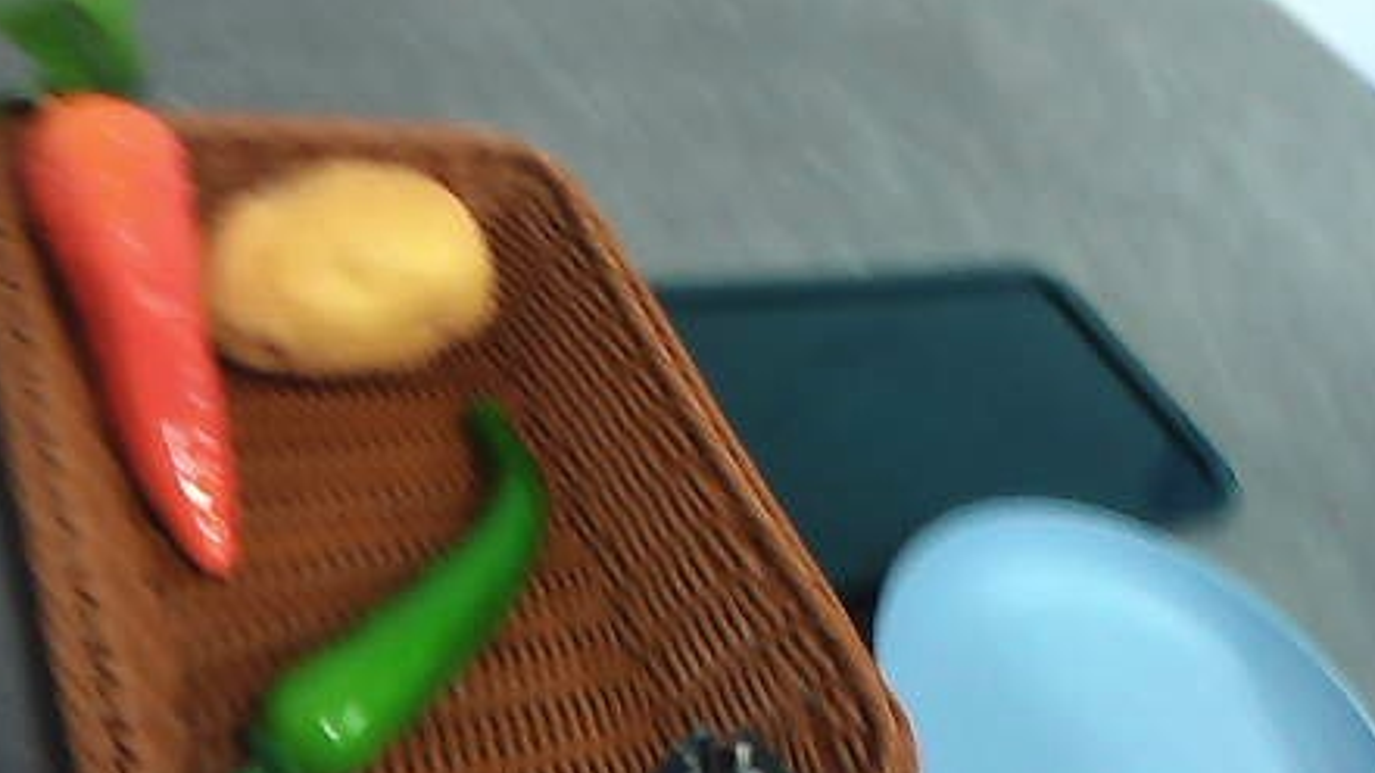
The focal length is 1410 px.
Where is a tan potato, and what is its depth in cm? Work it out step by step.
Position in the image: (347, 263)
Edges: (210, 277), (490, 258)
Size in pixels = sqrt((490 - 210)^2 + (277 - 258)^2) = 281 px
Physical size ≈ 8.4 cm
Distance = focal length * physical size / size in pixels = 1410 * 8.4 / 281 = 42.1 cm
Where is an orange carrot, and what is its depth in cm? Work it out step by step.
Position in the image: (141, 303)
Edges: (76, 303), (204, 255)
Size in pixels = sqrt((204 - 76)^2 + (303 - 255)^2) = 137 px
Physical size ≈ 3.6 cm
Distance = focal length * physical size / size in pixels = 1410 * 3.6 / 137 = 37.1 cm
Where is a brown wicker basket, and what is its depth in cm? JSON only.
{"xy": [699, 522], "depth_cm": 42.2}
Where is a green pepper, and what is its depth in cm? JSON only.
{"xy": [406, 640], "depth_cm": 36.5}
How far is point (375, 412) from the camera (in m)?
0.457
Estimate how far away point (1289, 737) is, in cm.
51.7
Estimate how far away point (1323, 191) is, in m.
0.888
